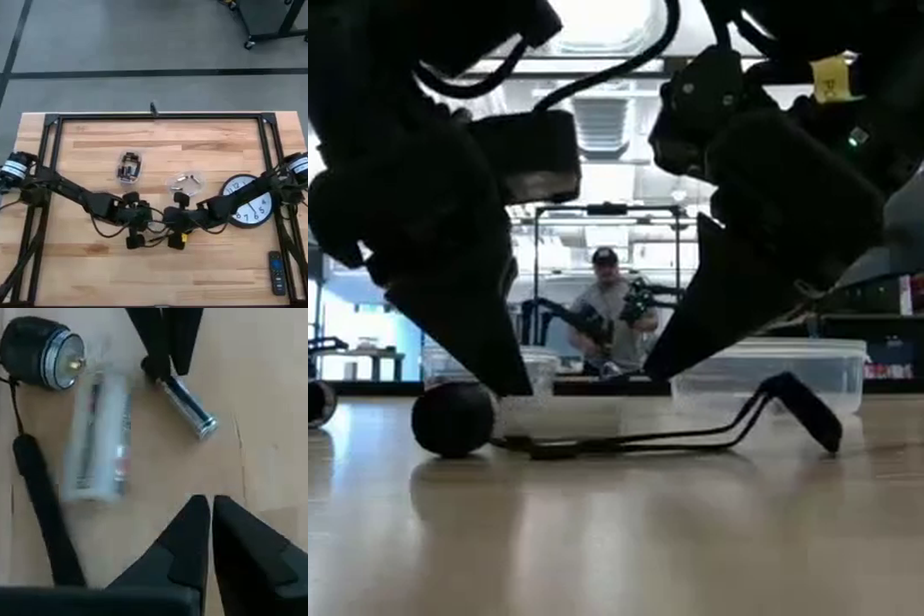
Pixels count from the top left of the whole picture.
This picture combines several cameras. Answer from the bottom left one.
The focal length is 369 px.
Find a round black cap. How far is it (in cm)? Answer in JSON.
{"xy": [44, 353], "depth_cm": 14.2}
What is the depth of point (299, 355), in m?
0.17
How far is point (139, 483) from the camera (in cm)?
14.3
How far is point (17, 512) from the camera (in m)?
0.14
